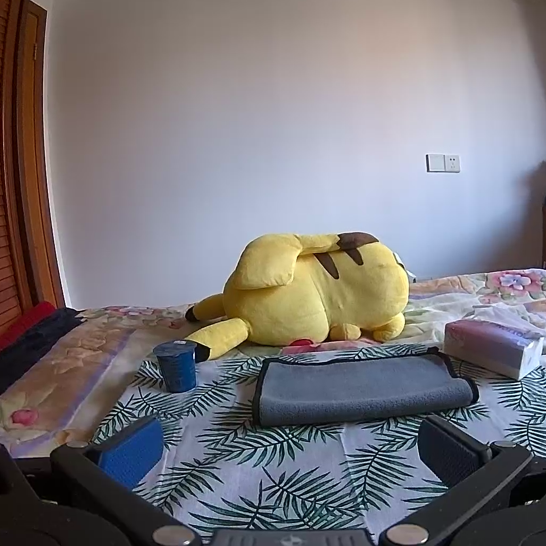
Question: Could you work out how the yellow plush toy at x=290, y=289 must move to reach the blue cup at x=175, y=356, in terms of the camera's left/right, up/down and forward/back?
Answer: 170 mm to the left, 119 mm down and 204 mm back

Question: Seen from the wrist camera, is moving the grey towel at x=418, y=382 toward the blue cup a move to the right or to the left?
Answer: left

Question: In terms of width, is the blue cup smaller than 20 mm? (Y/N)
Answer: N

